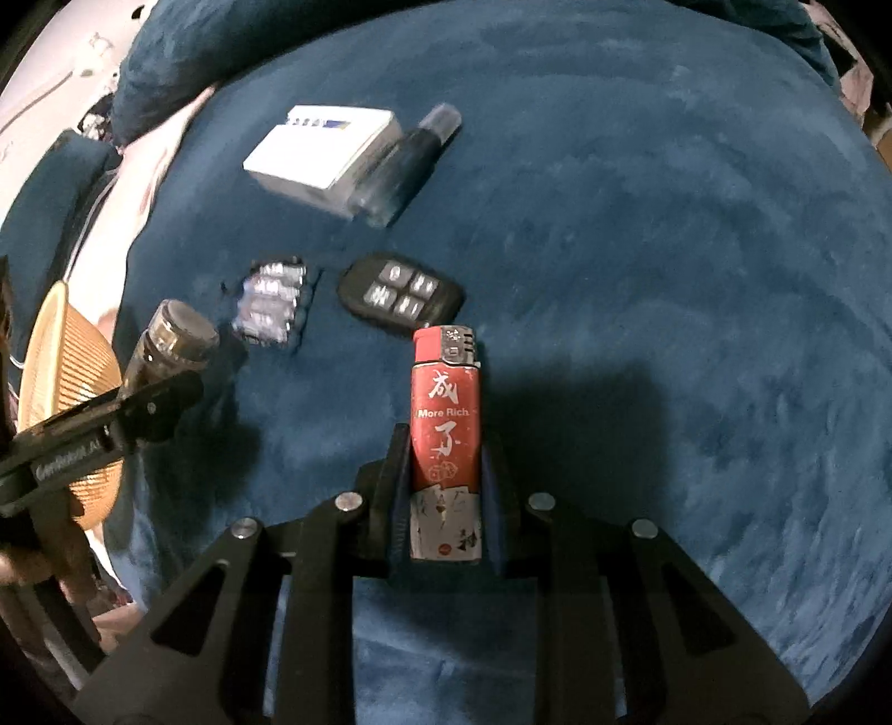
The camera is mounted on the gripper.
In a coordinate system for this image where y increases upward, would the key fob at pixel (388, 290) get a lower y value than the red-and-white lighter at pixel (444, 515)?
no
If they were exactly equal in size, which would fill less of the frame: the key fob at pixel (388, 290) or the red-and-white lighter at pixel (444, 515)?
the key fob
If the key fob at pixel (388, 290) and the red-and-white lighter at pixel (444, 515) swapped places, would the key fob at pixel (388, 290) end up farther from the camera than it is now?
no
